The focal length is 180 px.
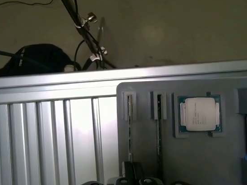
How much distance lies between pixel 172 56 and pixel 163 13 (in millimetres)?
284

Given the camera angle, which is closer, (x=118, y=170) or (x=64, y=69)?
(x=118, y=170)

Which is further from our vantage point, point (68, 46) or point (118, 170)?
point (68, 46)

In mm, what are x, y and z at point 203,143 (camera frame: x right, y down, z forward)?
(107, 68, 234)

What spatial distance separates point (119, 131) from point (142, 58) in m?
0.928

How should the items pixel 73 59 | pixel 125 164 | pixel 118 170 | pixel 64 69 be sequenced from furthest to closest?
1. pixel 73 59
2. pixel 64 69
3. pixel 118 170
4. pixel 125 164

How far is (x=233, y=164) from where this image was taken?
0.767 ft

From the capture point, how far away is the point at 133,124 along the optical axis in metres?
0.233

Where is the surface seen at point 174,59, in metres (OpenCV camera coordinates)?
(0.314, -0.207, 1.121)

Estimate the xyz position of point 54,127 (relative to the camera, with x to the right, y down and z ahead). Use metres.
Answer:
(-0.097, 0.048, 0.241)

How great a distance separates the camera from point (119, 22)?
1.135 meters

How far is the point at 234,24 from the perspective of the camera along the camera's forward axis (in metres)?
1.151

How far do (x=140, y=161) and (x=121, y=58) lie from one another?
933 millimetres

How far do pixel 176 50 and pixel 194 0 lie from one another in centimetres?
34.8

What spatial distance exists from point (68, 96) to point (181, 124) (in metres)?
0.155

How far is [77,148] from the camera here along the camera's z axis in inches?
9.41

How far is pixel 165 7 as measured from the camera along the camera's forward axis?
45.46 inches

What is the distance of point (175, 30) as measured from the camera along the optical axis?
1141 mm

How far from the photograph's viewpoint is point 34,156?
0.236 m

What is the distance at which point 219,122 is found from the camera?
0.738ft

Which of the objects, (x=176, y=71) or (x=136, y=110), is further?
(x=176, y=71)

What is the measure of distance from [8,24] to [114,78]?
1.205 m

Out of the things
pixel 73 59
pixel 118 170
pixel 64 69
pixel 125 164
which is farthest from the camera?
pixel 73 59
